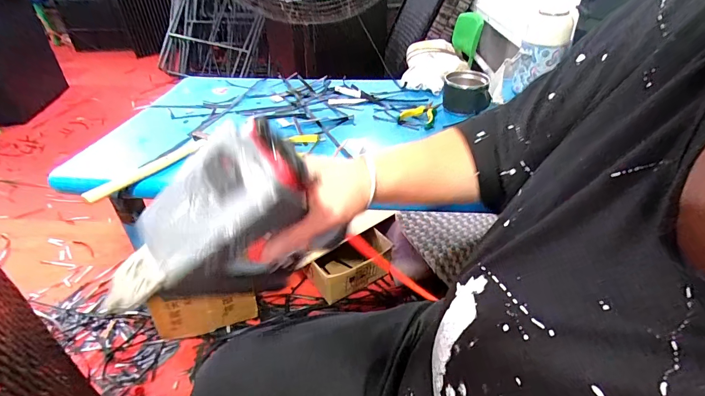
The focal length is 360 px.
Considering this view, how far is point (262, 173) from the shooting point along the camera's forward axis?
0.20 m

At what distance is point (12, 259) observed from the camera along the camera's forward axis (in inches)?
49.34

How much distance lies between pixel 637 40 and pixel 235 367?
1.446 ft

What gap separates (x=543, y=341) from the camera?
18.3 centimetres

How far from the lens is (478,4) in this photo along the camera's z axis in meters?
2.02

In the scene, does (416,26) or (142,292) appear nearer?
(142,292)

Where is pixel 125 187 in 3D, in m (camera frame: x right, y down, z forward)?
(-0.411, -0.019, 0.646)

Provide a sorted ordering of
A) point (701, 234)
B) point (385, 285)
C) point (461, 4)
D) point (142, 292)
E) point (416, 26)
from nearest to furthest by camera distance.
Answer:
point (701, 234)
point (142, 292)
point (385, 285)
point (461, 4)
point (416, 26)

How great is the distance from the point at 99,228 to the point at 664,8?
65.39 inches

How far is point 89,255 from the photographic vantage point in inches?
49.93

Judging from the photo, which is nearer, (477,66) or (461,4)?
(477,66)

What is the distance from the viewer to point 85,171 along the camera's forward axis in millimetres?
708

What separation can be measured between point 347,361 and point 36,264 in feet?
4.55

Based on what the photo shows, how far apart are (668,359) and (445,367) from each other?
124 millimetres

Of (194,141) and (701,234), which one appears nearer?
(701,234)

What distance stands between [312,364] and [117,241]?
1200mm

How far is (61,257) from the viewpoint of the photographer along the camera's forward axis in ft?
4.16

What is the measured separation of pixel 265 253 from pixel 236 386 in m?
0.20

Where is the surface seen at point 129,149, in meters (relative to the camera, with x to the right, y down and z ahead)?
(-0.483, -0.104, 0.772)

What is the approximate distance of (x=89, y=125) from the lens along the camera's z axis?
2.27 meters

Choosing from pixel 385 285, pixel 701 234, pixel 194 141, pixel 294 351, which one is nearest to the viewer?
pixel 701 234

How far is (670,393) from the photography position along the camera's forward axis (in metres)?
0.13

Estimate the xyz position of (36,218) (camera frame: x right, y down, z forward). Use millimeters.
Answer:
(-1274, 81, 1443)
